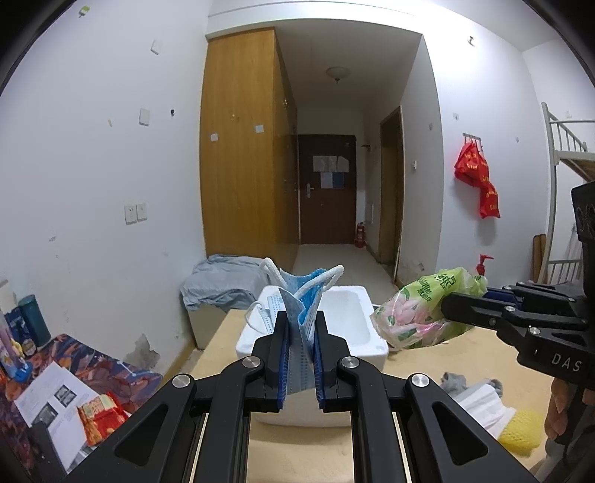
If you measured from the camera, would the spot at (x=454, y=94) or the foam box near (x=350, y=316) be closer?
the foam box near (x=350, y=316)
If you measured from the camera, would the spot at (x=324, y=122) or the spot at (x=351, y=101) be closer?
the spot at (x=351, y=101)
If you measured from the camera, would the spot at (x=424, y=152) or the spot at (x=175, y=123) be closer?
the spot at (x=175, y=123)
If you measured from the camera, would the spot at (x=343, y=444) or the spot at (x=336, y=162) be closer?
the spot at (x=343, y=444)
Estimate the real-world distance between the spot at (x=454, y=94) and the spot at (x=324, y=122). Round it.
2.8 metres
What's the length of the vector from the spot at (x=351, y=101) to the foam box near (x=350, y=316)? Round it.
3.9 metres
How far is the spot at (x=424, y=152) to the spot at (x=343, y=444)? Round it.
2.1 metres
